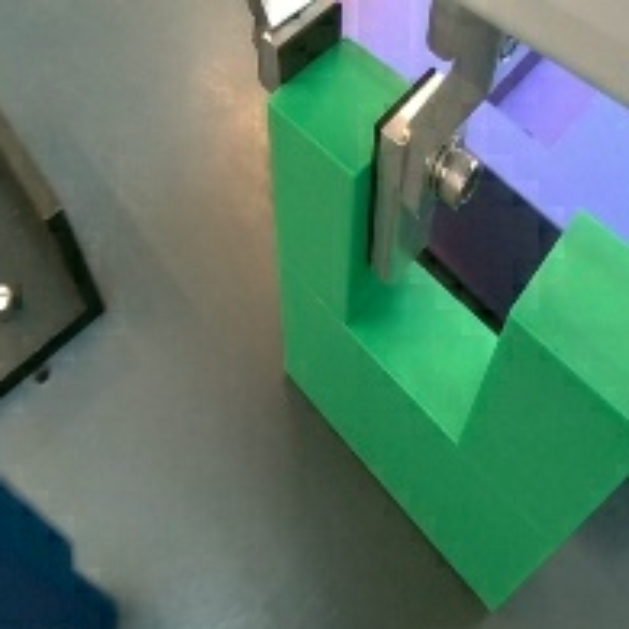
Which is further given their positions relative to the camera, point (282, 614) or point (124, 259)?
point (124, 259)

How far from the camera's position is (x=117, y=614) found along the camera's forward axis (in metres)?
0.166

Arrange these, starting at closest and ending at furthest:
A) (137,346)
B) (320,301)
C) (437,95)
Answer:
(437,95)
(320,301)
(137,346)

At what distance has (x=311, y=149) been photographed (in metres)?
0.129

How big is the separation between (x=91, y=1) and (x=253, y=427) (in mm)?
237

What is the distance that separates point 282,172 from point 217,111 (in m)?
0.141

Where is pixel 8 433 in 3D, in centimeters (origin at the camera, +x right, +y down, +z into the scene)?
(-11.6, 3.4, 19.1)

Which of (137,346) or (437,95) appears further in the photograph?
(137,346)

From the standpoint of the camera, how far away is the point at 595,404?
0.321ft

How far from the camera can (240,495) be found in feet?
0.603

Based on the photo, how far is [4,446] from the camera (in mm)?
189

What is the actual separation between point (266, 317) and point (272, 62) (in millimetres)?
96

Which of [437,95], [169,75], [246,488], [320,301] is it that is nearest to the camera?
[437,95]

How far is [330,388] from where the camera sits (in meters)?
0.187

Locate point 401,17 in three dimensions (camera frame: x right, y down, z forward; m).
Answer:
(0.038, -0.097, 0.217)

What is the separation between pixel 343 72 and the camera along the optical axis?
0.138 meters

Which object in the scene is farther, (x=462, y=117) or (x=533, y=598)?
(x=533, y=598)

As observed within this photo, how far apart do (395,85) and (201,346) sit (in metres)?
0.115

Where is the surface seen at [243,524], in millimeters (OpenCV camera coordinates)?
(-25, 56, 180)

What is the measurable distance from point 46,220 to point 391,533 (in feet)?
0.477

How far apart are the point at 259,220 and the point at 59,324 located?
9.1cm

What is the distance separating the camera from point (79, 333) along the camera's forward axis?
21.0 centimetres

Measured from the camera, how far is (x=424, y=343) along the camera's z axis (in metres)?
0.157
